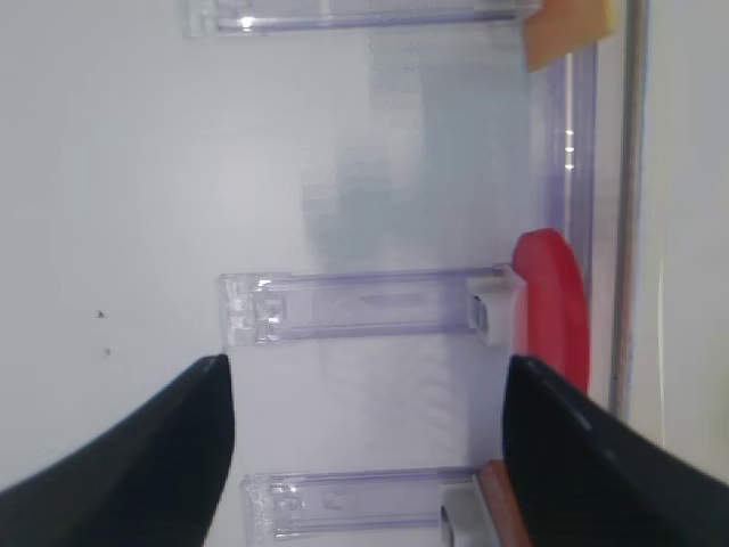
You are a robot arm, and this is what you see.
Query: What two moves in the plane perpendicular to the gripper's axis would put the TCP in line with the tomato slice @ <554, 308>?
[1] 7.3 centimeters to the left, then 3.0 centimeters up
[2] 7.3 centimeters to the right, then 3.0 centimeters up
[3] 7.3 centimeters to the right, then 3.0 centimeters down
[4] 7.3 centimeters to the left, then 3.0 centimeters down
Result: 3
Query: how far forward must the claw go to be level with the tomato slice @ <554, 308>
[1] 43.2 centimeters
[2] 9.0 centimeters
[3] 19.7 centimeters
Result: 2
